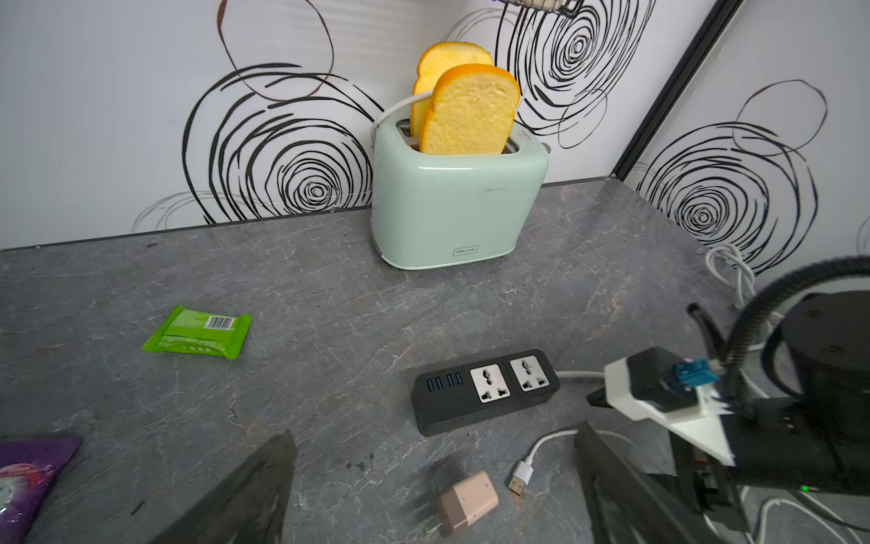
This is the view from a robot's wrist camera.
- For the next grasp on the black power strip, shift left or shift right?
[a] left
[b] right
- [b] right
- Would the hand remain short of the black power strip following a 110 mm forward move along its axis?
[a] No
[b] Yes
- [b] Yes
